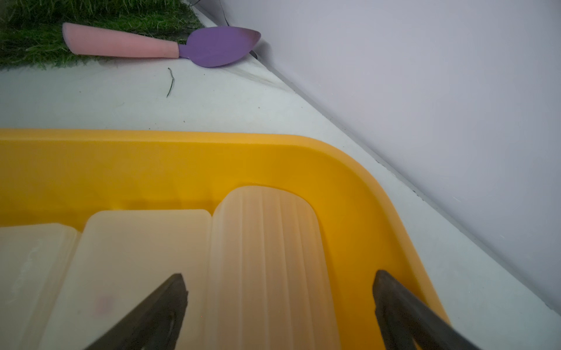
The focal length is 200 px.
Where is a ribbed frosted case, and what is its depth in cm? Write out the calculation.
Pixel: (266, 236)
Edges: (208, 268), (326, 268)
Span in pixels = 326 - 208 = 118 px
Actual span: about 7.5 cm
Depth = focal length * actual span / span in pixels = 200 * 7.5 / 118 = 12.7 cm
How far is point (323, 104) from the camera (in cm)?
27.8
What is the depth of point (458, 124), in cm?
18.2
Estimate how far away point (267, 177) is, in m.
0.140
